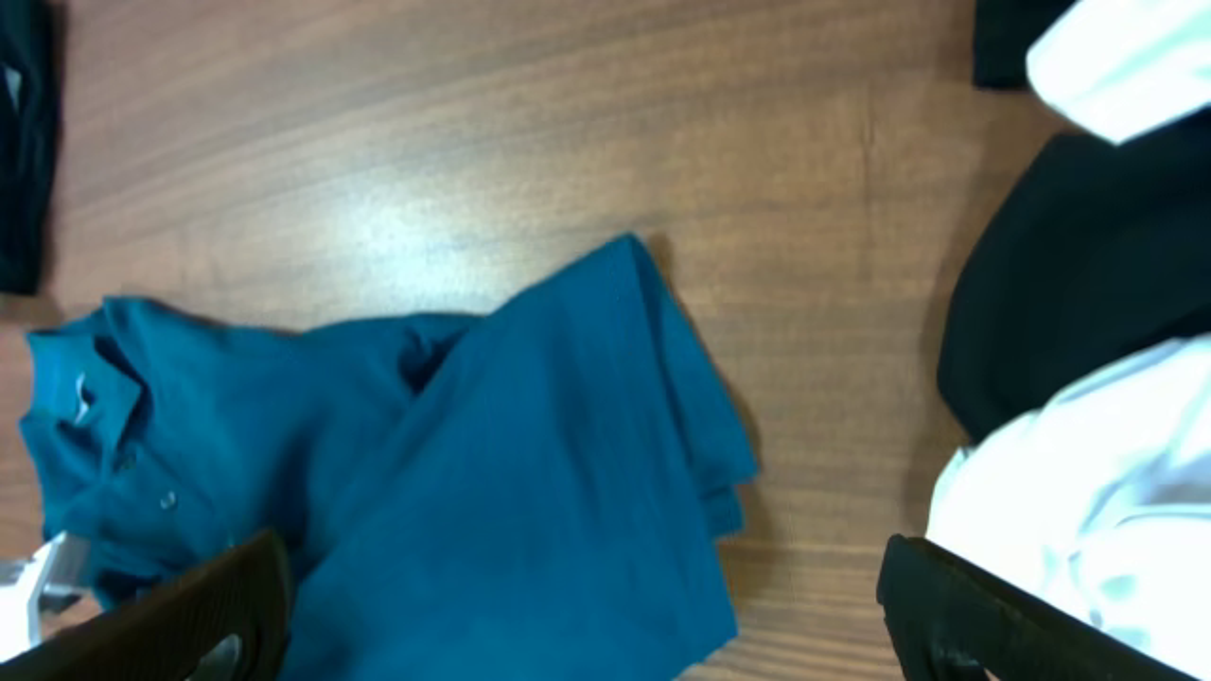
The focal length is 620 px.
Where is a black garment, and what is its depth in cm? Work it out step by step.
Pixel: (1083, 286)
Edge pixels: (1032, 166), (1122, 355)
Span in the image = √((1122 - 1032)² + (355 - 166)²) = 209 px
Physical span ≈ 8.0 cm
Depth = focal length · physical span / span in the image = 620 · 8.0 / 209 = 23.7 cm
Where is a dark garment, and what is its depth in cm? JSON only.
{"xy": [489, 464], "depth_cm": 33.1}
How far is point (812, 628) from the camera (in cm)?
30.7
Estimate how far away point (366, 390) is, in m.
0.385
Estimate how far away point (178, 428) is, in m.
0.437
